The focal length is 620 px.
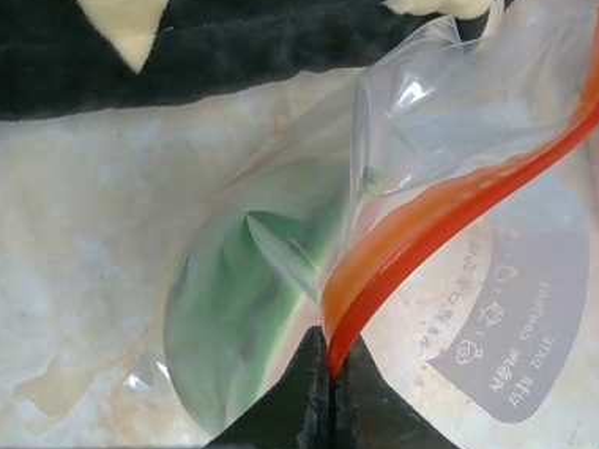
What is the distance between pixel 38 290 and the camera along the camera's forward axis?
341 millimetres

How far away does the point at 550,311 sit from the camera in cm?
40.6

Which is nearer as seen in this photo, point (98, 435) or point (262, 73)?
point (262, 73)

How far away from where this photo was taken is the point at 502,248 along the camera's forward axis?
40.1cm

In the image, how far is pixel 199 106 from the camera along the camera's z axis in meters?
0.366

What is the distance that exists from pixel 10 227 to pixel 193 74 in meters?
0.136

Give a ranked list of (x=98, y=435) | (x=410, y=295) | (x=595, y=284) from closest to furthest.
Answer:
(x=98, y=435) → (x=410, y=295) → (x=595, y=284)

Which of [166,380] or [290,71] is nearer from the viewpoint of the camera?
[290,71]

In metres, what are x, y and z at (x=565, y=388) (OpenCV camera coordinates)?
(0.181, 0.112, 0.404)

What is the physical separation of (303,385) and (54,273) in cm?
27.3

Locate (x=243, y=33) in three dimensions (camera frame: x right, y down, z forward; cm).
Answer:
(-2.6, -8.8, 29.4)

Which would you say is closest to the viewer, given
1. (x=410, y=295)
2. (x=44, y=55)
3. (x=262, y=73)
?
(x=44, y=55)

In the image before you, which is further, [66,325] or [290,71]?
[66,325]

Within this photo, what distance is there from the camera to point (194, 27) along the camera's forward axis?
285mm

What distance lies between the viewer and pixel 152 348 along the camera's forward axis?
351 mm

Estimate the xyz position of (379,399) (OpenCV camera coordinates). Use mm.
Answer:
(13, 28, 98)

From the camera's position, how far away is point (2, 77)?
10.74 inches

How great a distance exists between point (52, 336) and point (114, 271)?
4.8cm

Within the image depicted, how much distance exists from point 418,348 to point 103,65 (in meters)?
0.243

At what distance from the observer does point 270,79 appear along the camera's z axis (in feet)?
1.046

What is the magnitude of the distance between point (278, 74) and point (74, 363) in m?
0.191

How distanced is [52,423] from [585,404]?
34.0 cm

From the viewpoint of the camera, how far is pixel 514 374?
1.302 feet
